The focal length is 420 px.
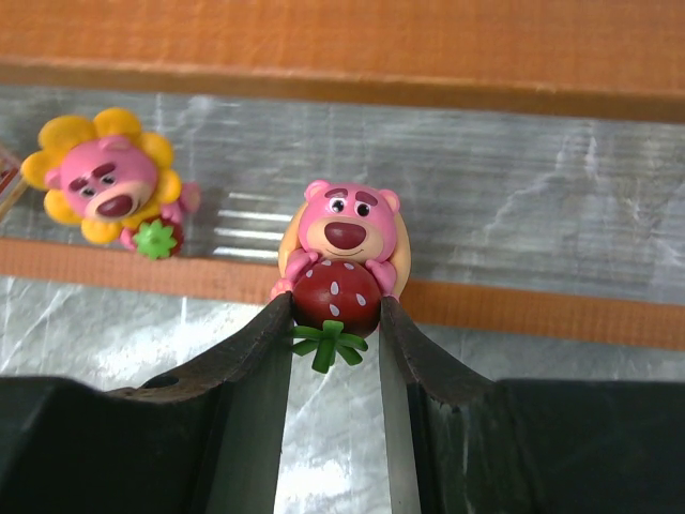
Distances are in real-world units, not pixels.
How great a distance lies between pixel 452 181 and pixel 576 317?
90 mm

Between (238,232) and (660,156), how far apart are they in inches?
8.92

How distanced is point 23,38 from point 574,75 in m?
0.094

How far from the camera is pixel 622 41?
64 mm

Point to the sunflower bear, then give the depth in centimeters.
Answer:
(105,177), 16.5 centimeters

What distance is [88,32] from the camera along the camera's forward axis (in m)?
0.073

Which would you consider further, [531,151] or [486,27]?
[531,151]

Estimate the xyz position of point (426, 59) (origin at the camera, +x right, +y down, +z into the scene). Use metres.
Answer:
(0.012, -0.031, 0.067)

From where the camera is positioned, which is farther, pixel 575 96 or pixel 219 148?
pixel 219 148

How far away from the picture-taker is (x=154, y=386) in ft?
0.237

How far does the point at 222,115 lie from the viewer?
240 millimetres

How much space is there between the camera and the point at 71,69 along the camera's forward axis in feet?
0.243

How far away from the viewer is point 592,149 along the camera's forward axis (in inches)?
8.64

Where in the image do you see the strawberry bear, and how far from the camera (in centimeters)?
(339, 252), 14.7 centimeters

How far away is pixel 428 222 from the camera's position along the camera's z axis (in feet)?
0.730

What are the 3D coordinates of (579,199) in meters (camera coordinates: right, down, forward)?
(0.119, -0.029, 0.217)

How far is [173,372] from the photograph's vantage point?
84 mm

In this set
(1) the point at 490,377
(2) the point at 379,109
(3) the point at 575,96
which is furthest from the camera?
(2) the point at 379,109

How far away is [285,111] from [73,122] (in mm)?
107
